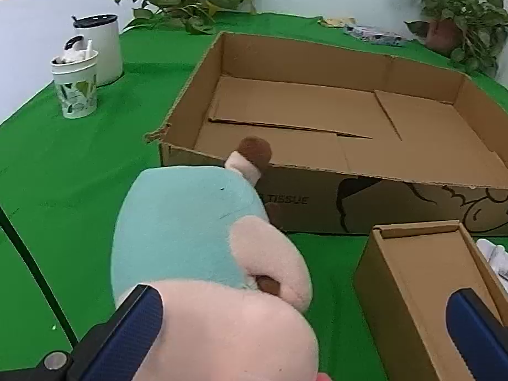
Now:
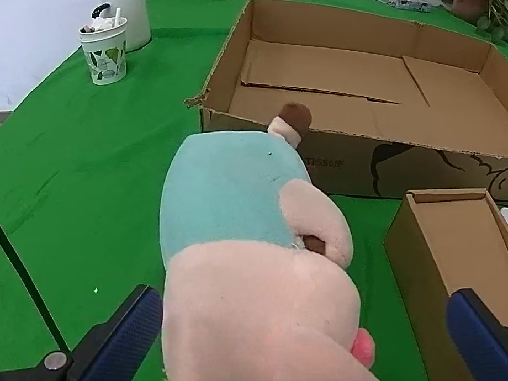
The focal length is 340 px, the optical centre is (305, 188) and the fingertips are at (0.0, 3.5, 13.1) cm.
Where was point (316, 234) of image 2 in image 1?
[269, 274]
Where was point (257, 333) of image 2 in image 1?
[202, 380]
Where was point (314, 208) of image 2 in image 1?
[268, 246]
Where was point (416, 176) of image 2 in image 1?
[387, 211]
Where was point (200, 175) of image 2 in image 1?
[151, 211]
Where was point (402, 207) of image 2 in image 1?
[369, 243]
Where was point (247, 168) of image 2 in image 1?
[198, 205]
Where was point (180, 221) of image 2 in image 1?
[129, 260]
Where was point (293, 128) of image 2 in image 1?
[251, 163]
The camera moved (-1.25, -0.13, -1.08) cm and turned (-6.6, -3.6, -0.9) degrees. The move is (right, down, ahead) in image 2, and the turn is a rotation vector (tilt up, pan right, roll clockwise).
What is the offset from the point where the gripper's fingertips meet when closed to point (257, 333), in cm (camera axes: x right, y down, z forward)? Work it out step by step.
In image 1: (202, 380)
Lens distortion: too large to triangulate
Depth ≈ 11.7 cm
Right of the camera ≈ -1.8 cm
Down from the camera ≈ 5.4 cm
From the fingertips = (right, down, depth) - fingertips = (-1.8, 5.4, 11.7) - (0.0, 3.5, 13.1) = (-1.8, 1.9, -1.4) cm
Between the fingers? maybe
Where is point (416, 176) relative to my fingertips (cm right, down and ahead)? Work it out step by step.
In image 1: (387, 211)
Lens distortion: small
With the camera's turn undone = (387, 211) rotated by (6.6, 3.6, 0.9) degrees = (410, 173)
Shift in x = 410 - 416 = -6 px, too small to triangulate
Depth ≈ 28.2 cm
Right of the camera ≈ 9.6 cm
Down from the camera ≈ -1.0 cm
From the fingertips = (right, down, depth) - fingertips = (9.6, -1.0, 28.2) - (0.0, 3.5, 13.1) = (9.6, -4.5, 15.1) cm
Between the fingers? no
